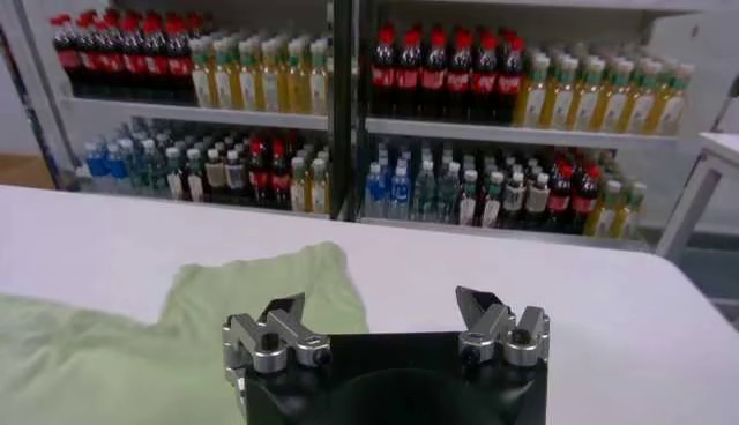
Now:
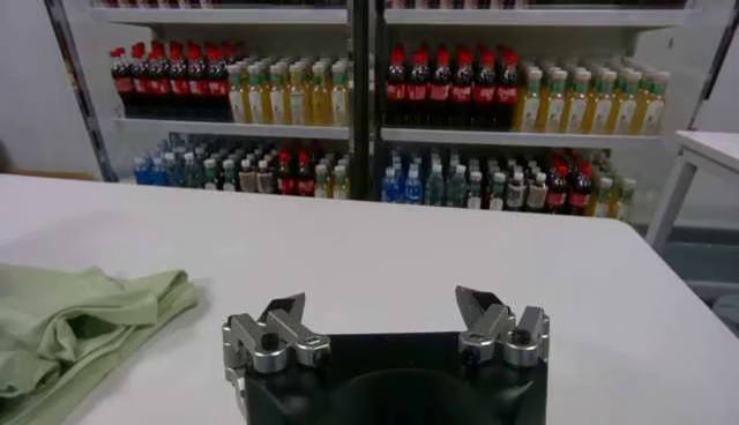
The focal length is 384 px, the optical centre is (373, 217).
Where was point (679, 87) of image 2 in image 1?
[704, 82]
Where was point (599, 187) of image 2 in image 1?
[606, 191]
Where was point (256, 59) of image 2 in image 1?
[226, 34]
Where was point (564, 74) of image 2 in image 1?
[574, 63]
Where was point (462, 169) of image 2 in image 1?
[455, 166]
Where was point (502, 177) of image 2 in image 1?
[500, 177]
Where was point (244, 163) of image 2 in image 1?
[211, 153]
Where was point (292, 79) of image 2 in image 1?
[265, 58]
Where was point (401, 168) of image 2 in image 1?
[387, 163]
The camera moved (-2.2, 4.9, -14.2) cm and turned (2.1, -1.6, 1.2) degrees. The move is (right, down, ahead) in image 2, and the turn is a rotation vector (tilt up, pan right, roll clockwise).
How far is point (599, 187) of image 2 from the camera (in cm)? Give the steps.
Match in image 1: (606, 191)
Lens distortion: small
Without the rotation = (606, 191) rotated by (-2.1, 1.6, -1.2) degrees = (620, 200)
Shift in x = 620 - 599 = 21 px
Pixels from centre = 620 - 373 = 247 px
Depth = (focal length × move right - pixels from centre × move ahead) / shift = (384 × (-2.2) - 247 × (-14.2)) / 21 = (-844.8 - (-3507.4)) / 21 = 2662.6 / 21 = 126.8 cm
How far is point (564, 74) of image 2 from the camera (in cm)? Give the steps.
Match in image 1: (574, 63)
Lens distortion: small
Without the rotation = (574, 63) rotated by (-2.1, 1.6, -1.2) degrees = (582, 73)
Shift in x = 582 - 564 = 18 px
Pixels from centre = 582 - 373 = 209 px
Depth = (focal length × move right - pixels from centre × move ahead) / shift = (384 × (-2.2) - 209 × (-14.2)) / 18 = (-844.8 - (-2967.8)) / 18 = 2123 / 18 = 117.9 cm
